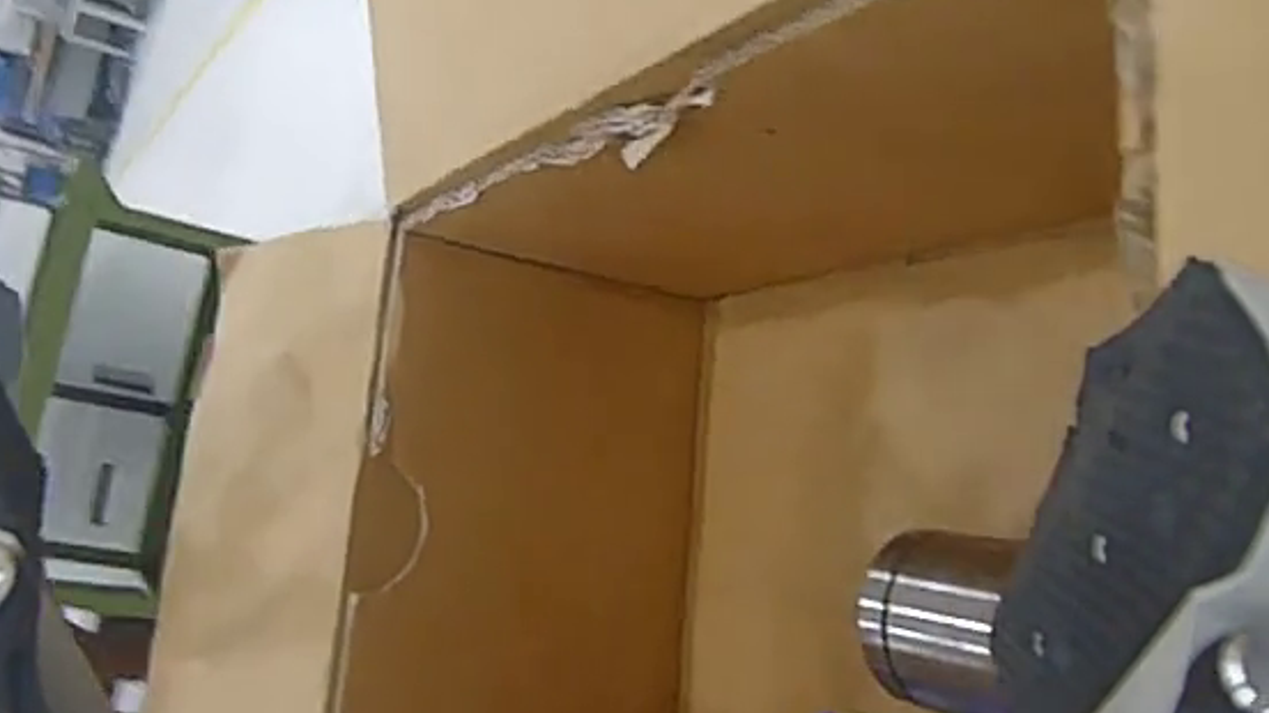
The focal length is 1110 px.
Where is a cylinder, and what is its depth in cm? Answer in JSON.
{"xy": [929, 587], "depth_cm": 30.5}
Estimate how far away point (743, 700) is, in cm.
42.3
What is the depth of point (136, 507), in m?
1.966
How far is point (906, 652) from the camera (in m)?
0.304
